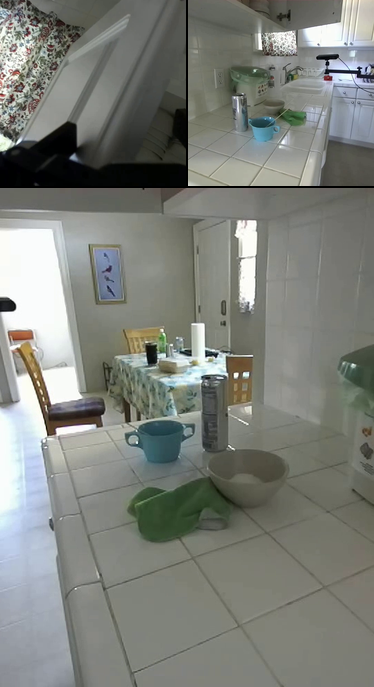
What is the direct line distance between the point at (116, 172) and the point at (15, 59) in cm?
approximately 80.8 cm

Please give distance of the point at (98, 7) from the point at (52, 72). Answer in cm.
approximately 35.1 cm

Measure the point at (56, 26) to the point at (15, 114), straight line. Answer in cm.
approximately 37.3 cm

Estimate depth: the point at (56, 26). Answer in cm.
approximately 78.9 cm

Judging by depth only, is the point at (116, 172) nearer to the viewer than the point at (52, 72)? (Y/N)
Y

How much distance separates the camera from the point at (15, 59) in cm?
approximately 80.3 cm

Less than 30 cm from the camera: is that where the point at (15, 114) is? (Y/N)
N

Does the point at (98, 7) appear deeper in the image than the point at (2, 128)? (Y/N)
Y

